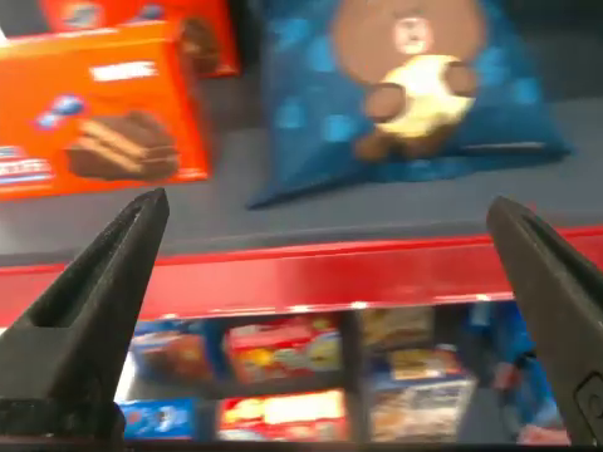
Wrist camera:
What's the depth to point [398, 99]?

around 23.0 centimeters

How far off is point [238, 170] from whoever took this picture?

around 30.9 centimeters

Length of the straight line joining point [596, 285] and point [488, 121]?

around 18.5 centimeters

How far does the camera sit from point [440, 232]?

around 24.7 centimeters

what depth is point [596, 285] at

around 8.2 centimeters

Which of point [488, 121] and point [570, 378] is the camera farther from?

point [488, 121]

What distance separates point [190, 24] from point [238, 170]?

around 19.0 centimeters

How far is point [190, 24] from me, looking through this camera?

around 40.0 centimeters

